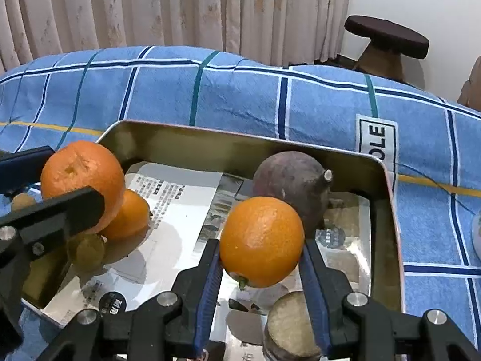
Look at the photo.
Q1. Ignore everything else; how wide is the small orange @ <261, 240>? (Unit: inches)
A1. 1.3 inches

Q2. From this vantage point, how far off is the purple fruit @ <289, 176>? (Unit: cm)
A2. 15.1 centimeters

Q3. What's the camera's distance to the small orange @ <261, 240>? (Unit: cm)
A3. 10.1 centimeters

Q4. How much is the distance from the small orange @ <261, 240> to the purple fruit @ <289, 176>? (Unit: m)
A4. 0.058 meters

